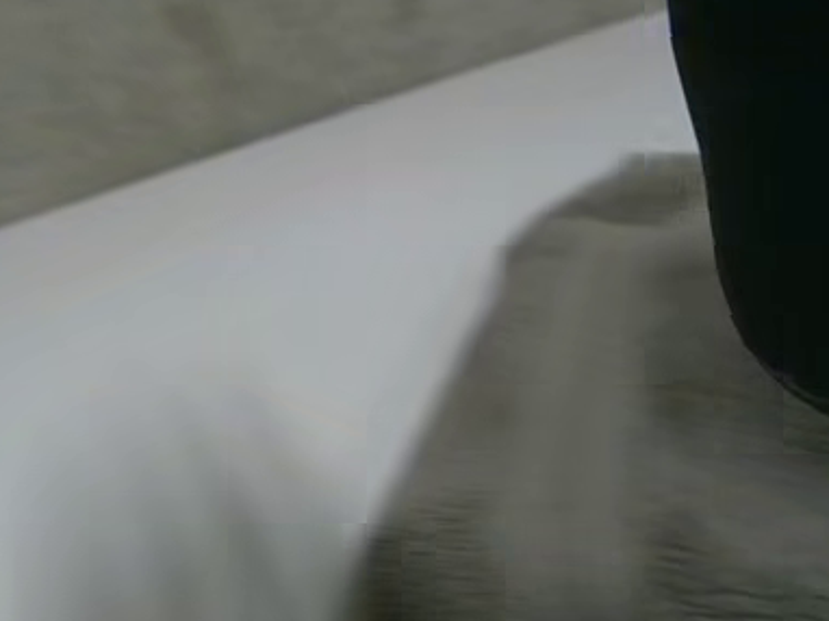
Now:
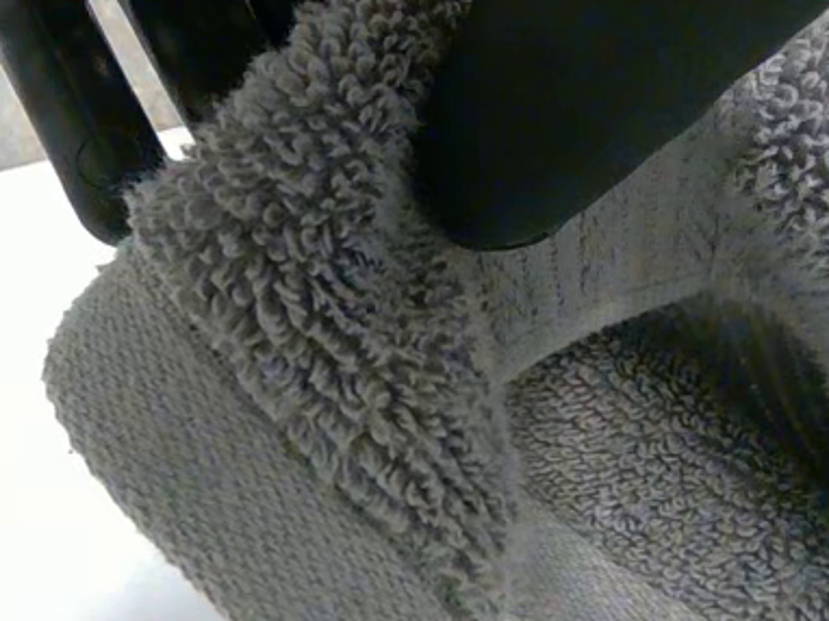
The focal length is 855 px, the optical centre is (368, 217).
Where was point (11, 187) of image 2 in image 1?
out of view
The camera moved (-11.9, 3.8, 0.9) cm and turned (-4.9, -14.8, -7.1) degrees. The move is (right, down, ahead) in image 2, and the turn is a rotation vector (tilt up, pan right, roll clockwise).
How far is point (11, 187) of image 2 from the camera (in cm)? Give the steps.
Match in image 1: out of view, so can't triangulate
Estimated depth ≈ 61.0 cm
